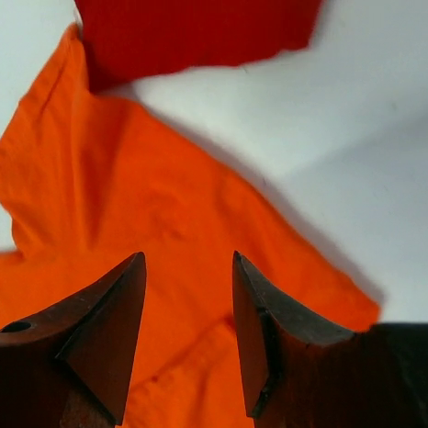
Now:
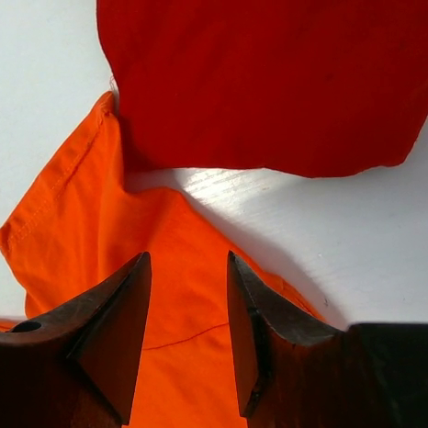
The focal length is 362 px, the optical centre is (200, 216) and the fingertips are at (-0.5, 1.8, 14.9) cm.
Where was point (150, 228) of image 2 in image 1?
[115, 139]
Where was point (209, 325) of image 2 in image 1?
[172, 219]
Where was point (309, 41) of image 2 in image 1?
out of view
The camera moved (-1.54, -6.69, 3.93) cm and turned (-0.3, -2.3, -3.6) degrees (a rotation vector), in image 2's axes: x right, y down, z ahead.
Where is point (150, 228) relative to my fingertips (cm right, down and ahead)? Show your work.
Match in image 1: (115, 139)
Lens distortion: small
With the camera's turn undone = (115, 139) rotated by (0.3, 2.3, 3.6) degrees = (135, 133)
Parallax in y = 133 - 228 = -95 px
Pixels from centre = 133 - 216 = -83 px
Depth = (focal length * move down - pixels from centre * move ahead) / parallax = (362 * (-6.69) - (-83) * 3.93) / (-95) = (-2421.78 - (-326.19)) / (-95) = -2095.59 / (-95) = 22.1 cm
Right of the camera = (x - centre x) * depth / focal length = (150 - 200) * 22.1 / 362 = -3.1 cm
Down from the camera = (y - centre y) * depth / focal length = (228 - 216) * 22.1 / 362 = 0.7 cm
From the fingertips = (right, down, depth) - fingertips = (-3.1, 0.7, 22.1) - (-0.5, 1.8, 14.9) = (-2.6, -1.1, 7.2) cm
Between the fingers? no
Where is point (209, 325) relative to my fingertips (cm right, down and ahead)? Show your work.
Match in image 1: (172, 219)
Lens distortion: small
With the camera's turn undone = (172, 219) rotated by (0.3, 2.3, 3.6) degrees = (186, 216)
Parallax in y = 216 - 325 = -109 px
Pixels from centre = 216 - 216 = 0 px
Depth = (focal length * move down - pixels from centre * move ahead) / parallax = (362 * (-6.69) - 0 * 3.93) / (-109) = (-2421.78 - 0) / (-109) = -2421.78 / (-109) = 22.2 cm
Right of the camera = (x - centre x) * depth / focal length = (209 - 200) * 22.2 / 362 = 0.6 cm
Down from the camera = (y - centre y) * depth / focal length = (325 - 216) * 22.2 / 362 = 6.7 cm
From the fingertips = (right, down, depth) - fingertips = (0.6, 6.7, 22.2) - (-0.5, 1.8, 14.9) = (1.1, 4.9, 7.3) cm
Between the fingers? no
